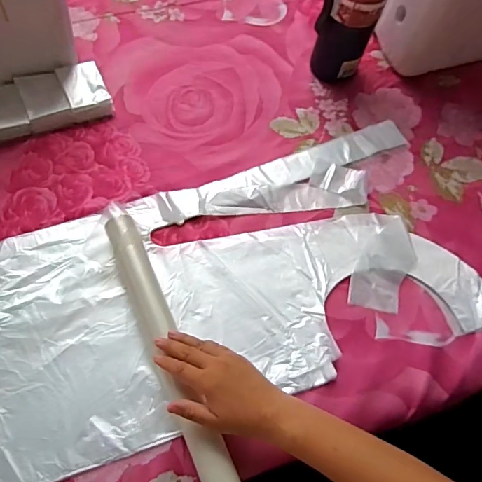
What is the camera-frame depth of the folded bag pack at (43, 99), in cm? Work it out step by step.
Edge pixels: (34, 75), (55, 129)
Real size parallel to the image plane ≈ 9.0 cm
Size in pixels = √((55 - 34)² + (129 - 75)²) = 58 px
Focal length ≈ 430 px
Depth = focal length × real size / size in pixels = 430 × 9.0 / 58 = 66.7 cm
